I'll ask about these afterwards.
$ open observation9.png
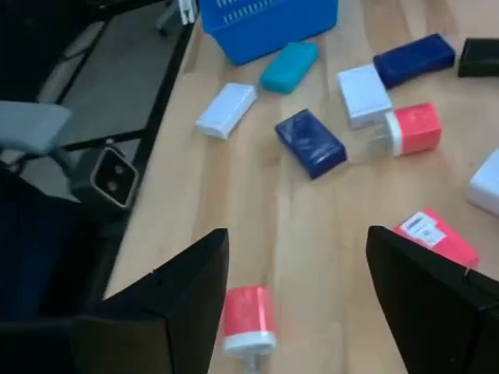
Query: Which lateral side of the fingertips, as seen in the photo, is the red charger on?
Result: right
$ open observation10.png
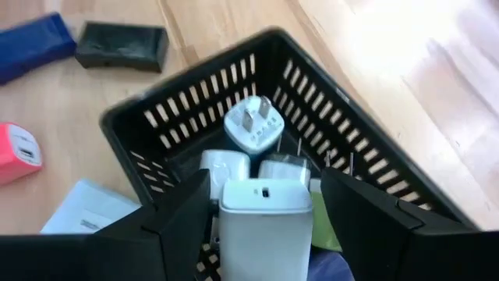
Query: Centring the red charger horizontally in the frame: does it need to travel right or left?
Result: right
